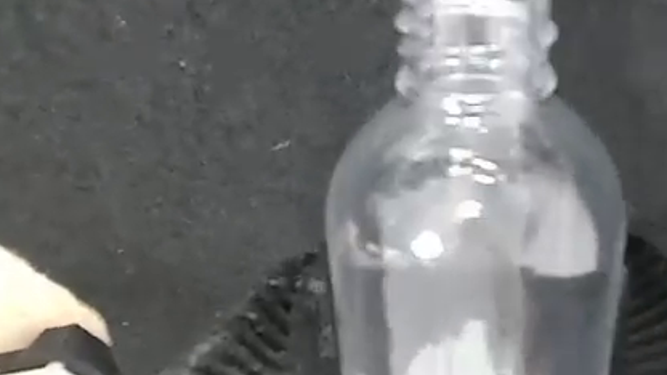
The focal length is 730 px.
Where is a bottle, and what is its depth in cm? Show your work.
Location: (477, 210)
Opposite edges: (331, 265), (622, 265)
Size in the image = 622 − 331 = 291 px
Real size ≈ 4.7 cm
Distance from the camera = focal length × real size / size in the image = 730 × 4.7 / 291 = 11.8 cm
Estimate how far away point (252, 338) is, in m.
0.104
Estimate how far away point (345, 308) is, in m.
0.116
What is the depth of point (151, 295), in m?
0.130
